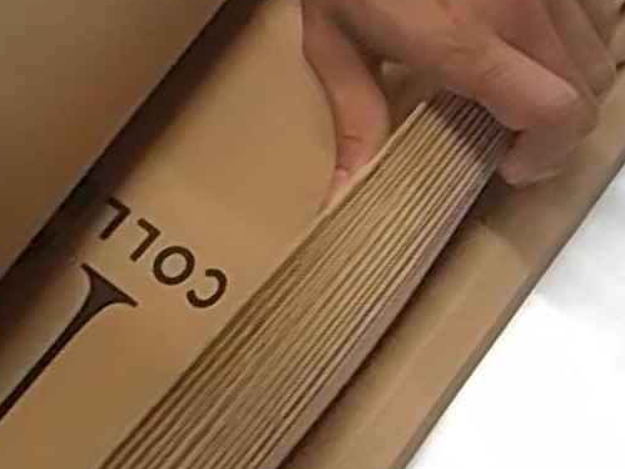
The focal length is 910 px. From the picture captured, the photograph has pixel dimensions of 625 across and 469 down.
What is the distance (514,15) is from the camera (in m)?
0.290

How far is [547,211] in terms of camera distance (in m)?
0.363

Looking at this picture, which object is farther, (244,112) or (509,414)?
(244,112)

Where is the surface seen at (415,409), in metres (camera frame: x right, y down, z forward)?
(0.040, 0.066, 0.340)

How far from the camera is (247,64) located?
41.0cm

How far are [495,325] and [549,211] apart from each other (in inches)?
2.17

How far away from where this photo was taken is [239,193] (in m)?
0.390

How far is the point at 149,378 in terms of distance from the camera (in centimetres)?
37.6

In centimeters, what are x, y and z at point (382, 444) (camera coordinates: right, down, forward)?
(2.7, 7.9, 33.9)

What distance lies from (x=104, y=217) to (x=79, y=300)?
0.037m

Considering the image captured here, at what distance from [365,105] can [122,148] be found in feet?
0.433

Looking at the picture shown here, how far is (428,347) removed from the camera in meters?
0.348

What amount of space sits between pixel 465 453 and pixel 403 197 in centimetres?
10.8

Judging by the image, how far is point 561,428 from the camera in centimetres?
35.1

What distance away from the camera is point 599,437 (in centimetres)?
34.7

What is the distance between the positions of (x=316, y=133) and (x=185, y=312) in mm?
90

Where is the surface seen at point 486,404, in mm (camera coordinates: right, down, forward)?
(71, 69, 358)

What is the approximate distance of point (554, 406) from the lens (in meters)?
0.355
